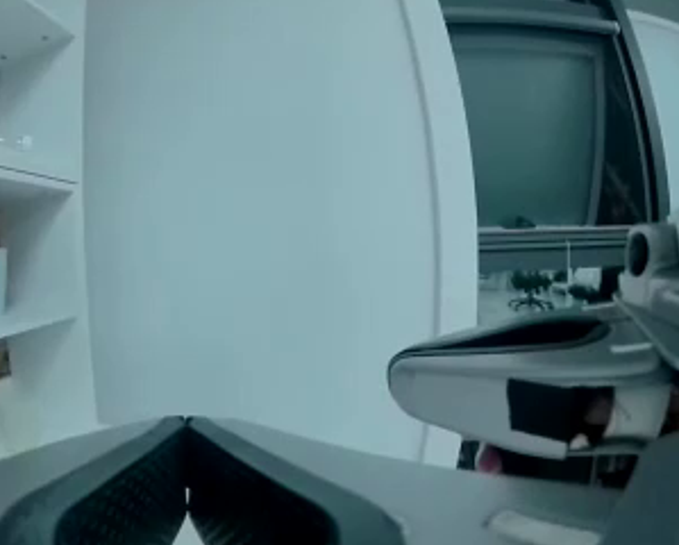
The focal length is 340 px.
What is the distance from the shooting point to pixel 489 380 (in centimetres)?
12.2

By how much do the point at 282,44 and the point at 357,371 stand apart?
0.86m

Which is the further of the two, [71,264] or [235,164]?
[235,164]

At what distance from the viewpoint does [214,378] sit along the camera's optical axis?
86.4 cm

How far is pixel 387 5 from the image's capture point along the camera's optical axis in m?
0.82

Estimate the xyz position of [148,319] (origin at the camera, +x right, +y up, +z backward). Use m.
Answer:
(-0.511, -0.137, -0.838)

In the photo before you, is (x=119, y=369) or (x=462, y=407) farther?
(x=119, y=369)

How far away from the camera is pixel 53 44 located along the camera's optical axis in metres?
0.44

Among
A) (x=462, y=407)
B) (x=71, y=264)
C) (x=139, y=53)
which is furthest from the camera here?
(x=139, y=53)

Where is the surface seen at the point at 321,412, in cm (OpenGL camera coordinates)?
(-3.2, -36.2, -89.1)

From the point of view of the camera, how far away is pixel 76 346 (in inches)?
20.05

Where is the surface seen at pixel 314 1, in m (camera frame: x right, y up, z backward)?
(-0.008, 0.724, -0.803)

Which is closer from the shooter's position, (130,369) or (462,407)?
(462,407)

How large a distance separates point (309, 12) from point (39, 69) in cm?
69.9

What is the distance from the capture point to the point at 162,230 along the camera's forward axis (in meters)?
0.82

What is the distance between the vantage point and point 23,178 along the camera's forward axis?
35.9cm

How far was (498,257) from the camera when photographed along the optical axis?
1171 millimetres

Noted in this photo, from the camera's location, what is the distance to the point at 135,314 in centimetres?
83.5

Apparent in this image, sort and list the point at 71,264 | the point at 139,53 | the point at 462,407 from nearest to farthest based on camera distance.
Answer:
the point at 462,407 < the point at 71,264 < the point at 139,53

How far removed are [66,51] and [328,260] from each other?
75.5 cm

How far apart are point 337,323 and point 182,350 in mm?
417

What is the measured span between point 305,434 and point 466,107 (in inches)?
48.89

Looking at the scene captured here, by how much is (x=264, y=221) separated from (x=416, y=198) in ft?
1.23
